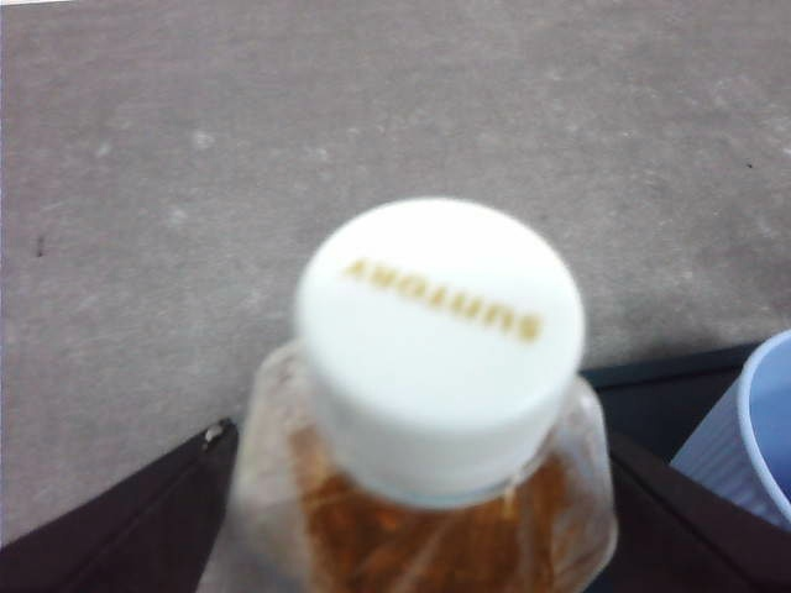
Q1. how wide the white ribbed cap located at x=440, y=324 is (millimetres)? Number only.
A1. 29

